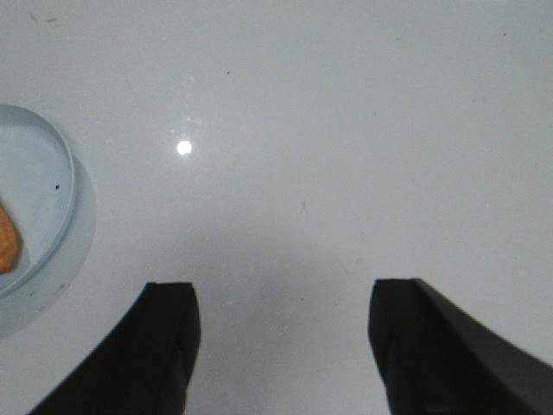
Is point <329, 359> out past 0.43 m from the camera? Return a boolean.

false

Estimate how far from the lens point <535, 288> is. Measure in meters. No need to be exact.

0.32 m

Based on this photo, what's the distance between point <34, 306> and point <535, 288>? Measure in meters. No need to be exact.

0.38 m

Which is closest to the camera between point <160, 79> and point <330, 376>?

point <330, 376>

